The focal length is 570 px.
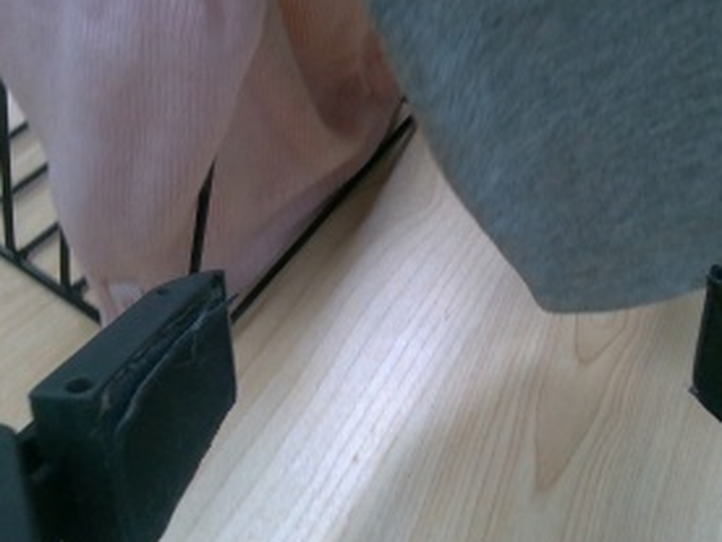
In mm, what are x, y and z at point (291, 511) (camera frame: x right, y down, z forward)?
(-24, 84, 200)

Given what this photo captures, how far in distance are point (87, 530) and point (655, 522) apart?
7.79 inches

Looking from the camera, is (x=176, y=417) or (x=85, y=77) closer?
(x=176, y=417)

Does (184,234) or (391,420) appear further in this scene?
(391,420)

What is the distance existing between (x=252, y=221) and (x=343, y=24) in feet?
0.268

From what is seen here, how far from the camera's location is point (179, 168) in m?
0.157

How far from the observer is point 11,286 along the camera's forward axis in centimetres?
24.8

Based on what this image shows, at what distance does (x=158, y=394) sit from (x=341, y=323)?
168 millimetres

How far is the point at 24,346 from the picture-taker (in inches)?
9.19

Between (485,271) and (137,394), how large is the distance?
0.204 meters

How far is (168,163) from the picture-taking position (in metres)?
0.155

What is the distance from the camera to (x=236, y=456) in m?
0.211

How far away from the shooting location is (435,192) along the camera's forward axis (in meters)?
0.280

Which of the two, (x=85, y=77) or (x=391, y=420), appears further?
(x=391, y=420)

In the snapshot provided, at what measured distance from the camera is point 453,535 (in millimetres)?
195

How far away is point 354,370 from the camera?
0.229 meters

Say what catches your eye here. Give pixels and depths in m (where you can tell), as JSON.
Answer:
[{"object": "pink cloth", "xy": [153, 119], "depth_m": 0.143}, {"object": "grey cloth", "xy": [689, 119]}]

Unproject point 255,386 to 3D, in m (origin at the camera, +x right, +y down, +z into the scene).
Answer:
(-0.041, 0.045, 0.225)
